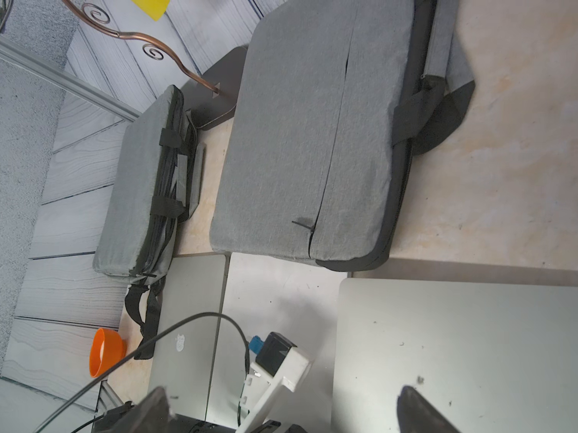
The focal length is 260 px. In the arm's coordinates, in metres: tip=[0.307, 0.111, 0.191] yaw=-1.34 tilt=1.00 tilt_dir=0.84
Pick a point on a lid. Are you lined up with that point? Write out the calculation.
Lid: at (498, 359)
Spot straight below the gripper: (423, 352)
Gap right in the picture ≈ 0.050 m
Gap up in the picture ≈ -0.001 m
Picture right, in the arm's axes = (cos(yaw), sin(yaw)) = (cos(-1.34), sin(-1.34)) = (0.229, -0.973)
Picture up, in the arm's axes = (-sin(yaw), cos(yaw)) = (0.973, 0.229)
Move = gap right · picture right + gap up · picture up = 0.050 · (0.229, -0.973) + (-0.001) · (0.973, 0.229) = (0.010, -0.049) m
Goal = tip + move = (0.307, 0.111) + (0.010, -0.049) = (0.317, 0.062) m
Length of the move = √(0.010² + (-0.049)²) = 0.050 m
Lined up (within 0.02 m)? 0.050 ≥ 0.02, so no
